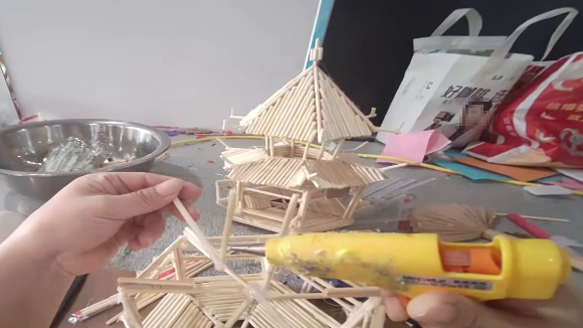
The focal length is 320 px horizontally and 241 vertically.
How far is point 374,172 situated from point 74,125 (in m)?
0.52

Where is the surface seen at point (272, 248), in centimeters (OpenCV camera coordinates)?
(-0.8, 5.5, 15.4)

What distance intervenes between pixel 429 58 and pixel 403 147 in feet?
0.86

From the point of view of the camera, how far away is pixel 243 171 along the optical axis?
0.42 metres

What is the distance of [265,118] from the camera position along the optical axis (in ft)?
1.36

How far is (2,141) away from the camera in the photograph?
430 millimetres

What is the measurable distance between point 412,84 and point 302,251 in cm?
86.5

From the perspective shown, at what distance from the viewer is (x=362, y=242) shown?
0.14m

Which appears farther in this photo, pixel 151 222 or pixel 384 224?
pixel 384 224

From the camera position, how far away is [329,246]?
0.475 feet

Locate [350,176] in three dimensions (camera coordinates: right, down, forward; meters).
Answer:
(0.068, 0.023, 0.443)

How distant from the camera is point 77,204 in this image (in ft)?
0.49

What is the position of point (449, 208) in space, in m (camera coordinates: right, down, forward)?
(0.237, 0.100, 0.586)

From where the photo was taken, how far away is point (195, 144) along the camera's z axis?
0.83 meters

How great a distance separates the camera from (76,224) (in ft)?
0.47

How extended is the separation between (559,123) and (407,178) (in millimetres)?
341

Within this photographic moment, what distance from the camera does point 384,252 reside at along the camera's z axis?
0.454ft

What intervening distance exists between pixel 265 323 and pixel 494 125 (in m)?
0.88

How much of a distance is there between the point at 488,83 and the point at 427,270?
83.2 centimetres
